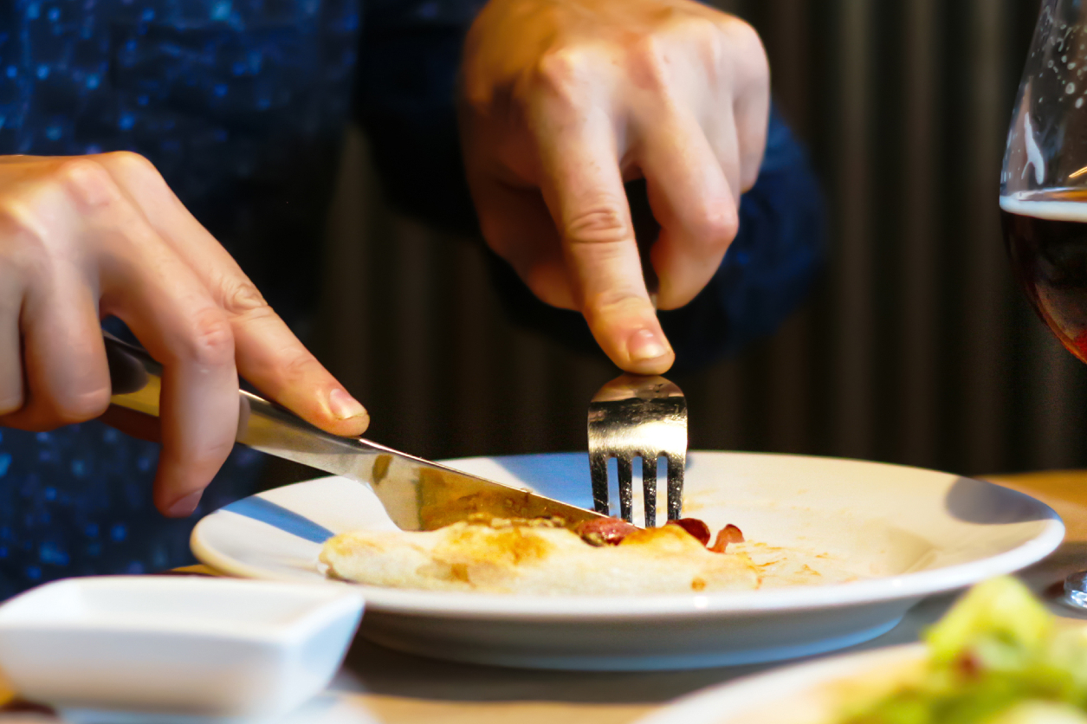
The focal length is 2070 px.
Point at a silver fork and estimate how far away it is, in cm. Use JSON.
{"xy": [639, 437], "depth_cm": 73.3}
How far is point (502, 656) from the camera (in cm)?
57.6
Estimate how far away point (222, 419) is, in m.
0.70
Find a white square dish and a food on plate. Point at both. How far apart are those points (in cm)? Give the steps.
White square dish: pixel (175, 646), depth ≈ 48.9 cm
Food on plate: pixel (566, 558), depth ≈ 61.1 cm
Gap in the image plane ≈ 9.9 cm
Depth gap = 61.1 - 48.9 = 12.2 cm
Distance = √(gap in the image plane² + depth gap²) = √(9.9² + 12.2²) = 15.7 cm
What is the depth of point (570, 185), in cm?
81.9
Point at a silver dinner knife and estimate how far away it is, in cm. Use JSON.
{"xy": [333, 453], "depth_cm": 69.7}
